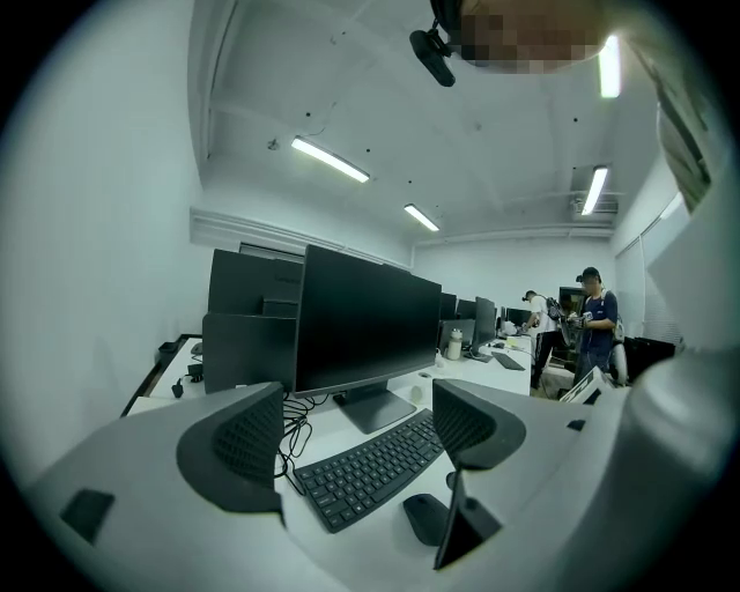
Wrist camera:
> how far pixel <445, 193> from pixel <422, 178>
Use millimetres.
About 674 mm apart.
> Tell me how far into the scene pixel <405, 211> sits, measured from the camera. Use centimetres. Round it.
Around 399 cm.
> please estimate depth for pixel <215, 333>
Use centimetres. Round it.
35 cm from the camera.
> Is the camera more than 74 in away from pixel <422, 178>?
Yes.
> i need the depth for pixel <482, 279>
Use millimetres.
Roughly 3784 mm from the viewpoint.
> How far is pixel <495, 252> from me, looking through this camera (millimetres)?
I'd say 3602 mm.
